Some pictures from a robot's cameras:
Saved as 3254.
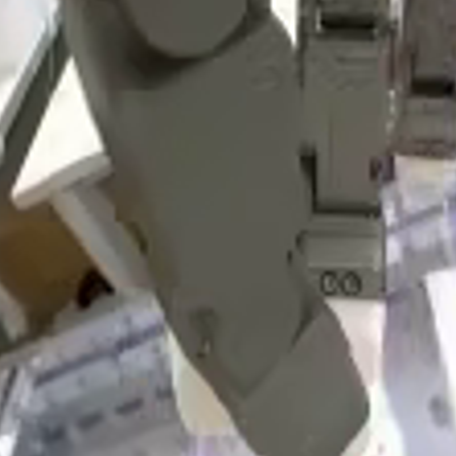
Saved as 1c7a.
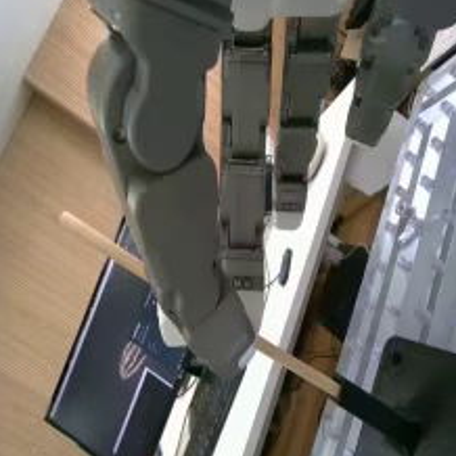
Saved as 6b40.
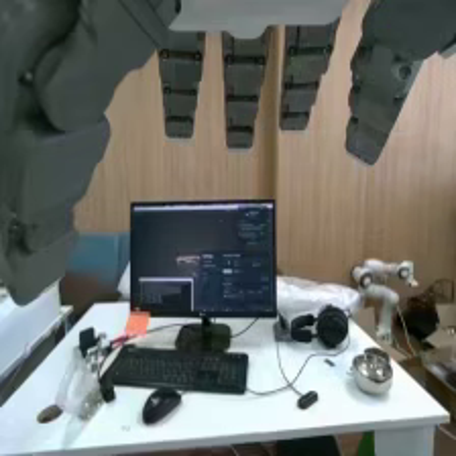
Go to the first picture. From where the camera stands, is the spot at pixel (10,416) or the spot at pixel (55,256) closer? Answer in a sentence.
The spot at pixel (10,416) is closer.

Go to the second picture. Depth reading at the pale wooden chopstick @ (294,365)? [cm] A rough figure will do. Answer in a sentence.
That's 13 cm.

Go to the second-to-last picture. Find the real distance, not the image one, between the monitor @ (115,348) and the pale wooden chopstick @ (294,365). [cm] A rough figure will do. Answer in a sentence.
The distance is about 82 cm.

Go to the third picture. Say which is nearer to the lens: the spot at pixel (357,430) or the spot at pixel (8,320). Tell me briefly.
the spot at pixel (357,430)

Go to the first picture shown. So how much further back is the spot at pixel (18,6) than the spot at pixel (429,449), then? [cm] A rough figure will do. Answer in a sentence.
Depth difference is 74 cm.

